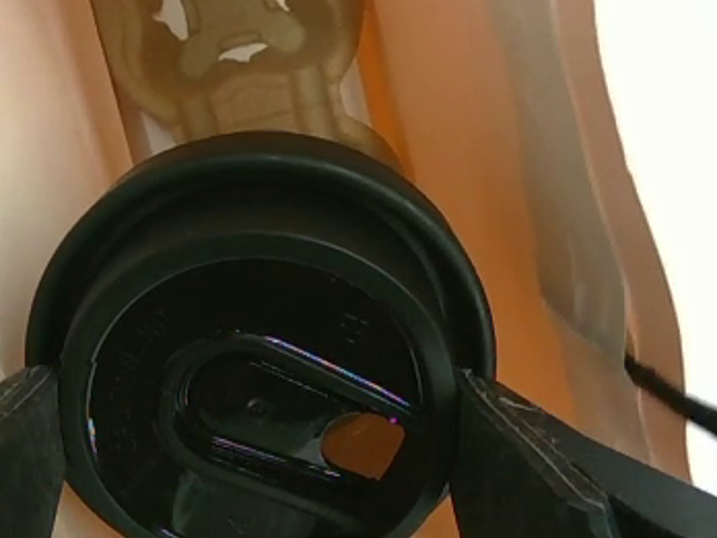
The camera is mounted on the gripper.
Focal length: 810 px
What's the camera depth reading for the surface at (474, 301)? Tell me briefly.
Maybe 5.6 in.
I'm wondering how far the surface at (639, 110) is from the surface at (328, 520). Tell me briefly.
That's roughly 16.2 in.
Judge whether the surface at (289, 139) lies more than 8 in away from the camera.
No
